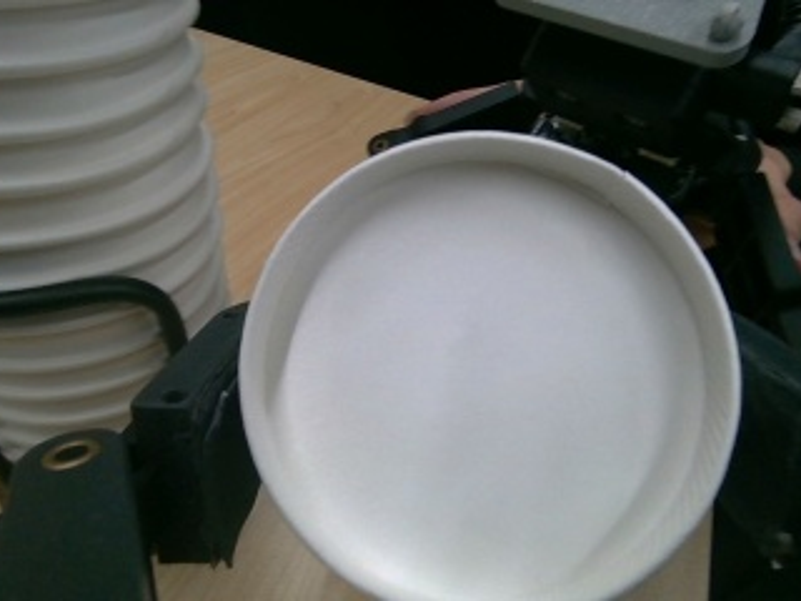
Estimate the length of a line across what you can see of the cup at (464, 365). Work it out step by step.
Real size ≈ 6.2 cm
Edge pixels: (241, 365), (739, 365)
Apparent size = 739 − 241 = 498 px
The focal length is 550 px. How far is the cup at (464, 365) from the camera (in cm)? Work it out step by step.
Distance = focal length × real size ÷ apparent size = 550 × 6.2 ÷ 498 = 6.8 cm
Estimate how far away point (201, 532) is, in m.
0.07
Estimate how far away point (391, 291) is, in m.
0.07
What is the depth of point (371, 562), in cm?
6.9
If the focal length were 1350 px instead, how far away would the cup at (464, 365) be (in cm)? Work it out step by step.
Distance = focal length × real size ÷ apparent size = 1350 × 6.2 ÷ 498 = 16.8 cm
